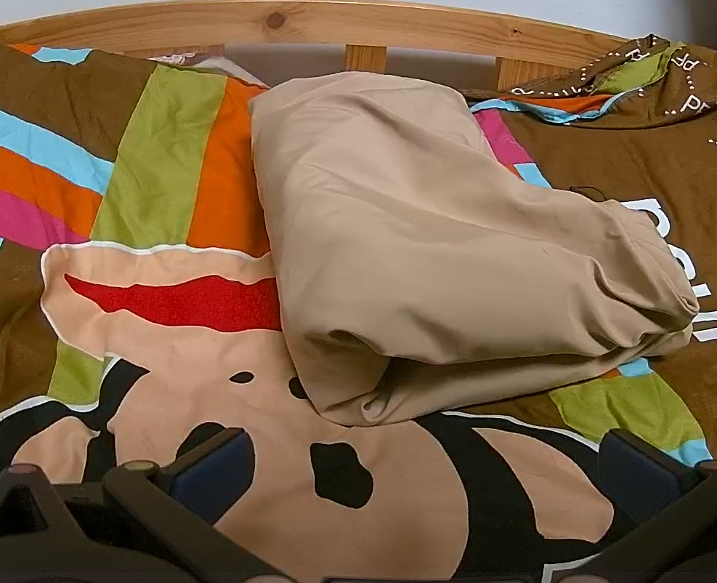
Relative to the camera, the colourful cartoon bedspread at (22,250) sits at a depth of thirty-one centimetres.
Relative to the camera, the wooden bed rail at (291,17) sits at a depth of fifty-five centimetres.
Relative to the camera, the beige garment at (436,250) sits at a depth of twenty-seven centimetres.
Relative to the camera, the spot at pixel (657,46) sits at a depth of fifty-eight centimetres.
Relative to the camera, the spot at pixel (284,110) sits at a depth of forty centimetres.
Relative to the camera, the spot at pixel (415,414) sits at a depth of twenty-nine centimetres.
In this image, the depth of the spot at pixel (431,170) is roughly thirty-five centimetres.
